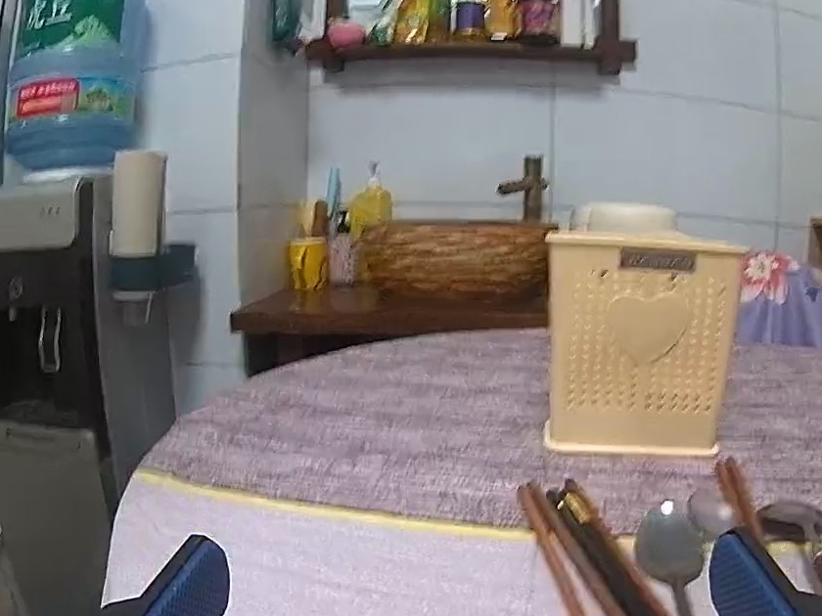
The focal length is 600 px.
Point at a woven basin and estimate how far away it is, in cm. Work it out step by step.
Pixel: (416, 260)
Edges: (456, 297), (458, 221)
Size in the image = √((458 − 456)² + (297 − 221)²) = 76 px
True size ≈ 13.1 cm
Distance = focal length × true size ÷ size in the image = 600 × 13.1 ÷ 76 = 103.4 cm
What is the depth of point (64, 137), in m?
0.782
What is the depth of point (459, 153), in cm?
136.6
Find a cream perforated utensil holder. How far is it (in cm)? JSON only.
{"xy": [644, 309], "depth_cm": 39.6}
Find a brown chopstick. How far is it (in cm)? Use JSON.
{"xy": [529, 499], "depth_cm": 35.2}
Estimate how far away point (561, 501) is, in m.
0.350
